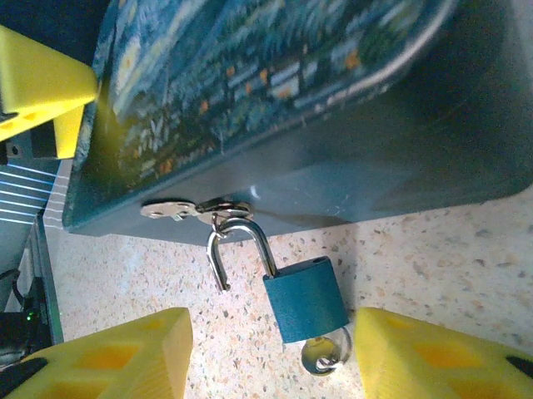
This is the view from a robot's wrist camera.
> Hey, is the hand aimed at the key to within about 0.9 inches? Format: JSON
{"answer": false}
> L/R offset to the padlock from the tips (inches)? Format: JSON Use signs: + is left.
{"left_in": -0.4}
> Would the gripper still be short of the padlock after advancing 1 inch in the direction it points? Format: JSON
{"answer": false}
